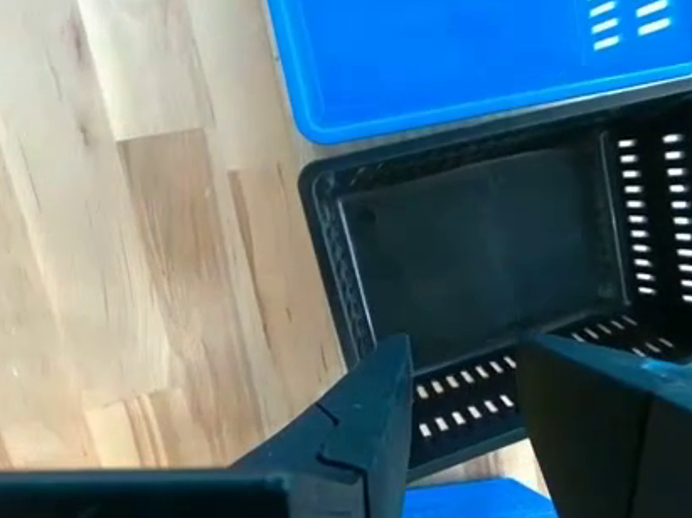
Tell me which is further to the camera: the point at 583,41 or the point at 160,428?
the point at 160,428

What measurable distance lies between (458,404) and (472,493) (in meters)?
0.108

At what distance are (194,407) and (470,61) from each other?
22.2cm

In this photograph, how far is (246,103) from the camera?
265 mm

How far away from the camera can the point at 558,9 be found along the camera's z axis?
0.258 meters

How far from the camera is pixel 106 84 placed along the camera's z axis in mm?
254

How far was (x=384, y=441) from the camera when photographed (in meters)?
0.074

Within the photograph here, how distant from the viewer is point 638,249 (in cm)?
23.9

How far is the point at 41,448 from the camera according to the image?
274 millimetres

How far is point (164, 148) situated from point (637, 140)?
0.695 feet

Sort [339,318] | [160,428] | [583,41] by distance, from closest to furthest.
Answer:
[339,318], [583,41], [160,428]

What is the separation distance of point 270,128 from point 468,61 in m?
0.104

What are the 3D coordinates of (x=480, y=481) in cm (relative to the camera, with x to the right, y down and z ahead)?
(8.0, 13.3, 31.5)

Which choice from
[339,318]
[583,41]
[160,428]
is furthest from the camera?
[160,428]

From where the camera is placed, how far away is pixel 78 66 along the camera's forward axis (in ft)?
0.822

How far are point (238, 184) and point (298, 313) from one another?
7.1cm

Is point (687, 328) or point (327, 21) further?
point (327, 21)

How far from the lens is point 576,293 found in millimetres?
265

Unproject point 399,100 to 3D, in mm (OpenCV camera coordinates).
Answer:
(28, -80, 273)

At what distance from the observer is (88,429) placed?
0.905 feet

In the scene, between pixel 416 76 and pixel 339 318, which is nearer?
pixel 339 318

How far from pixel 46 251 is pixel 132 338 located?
54 millimetres

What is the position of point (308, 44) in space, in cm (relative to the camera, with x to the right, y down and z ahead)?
(-1.7, -10.2, 26.3)
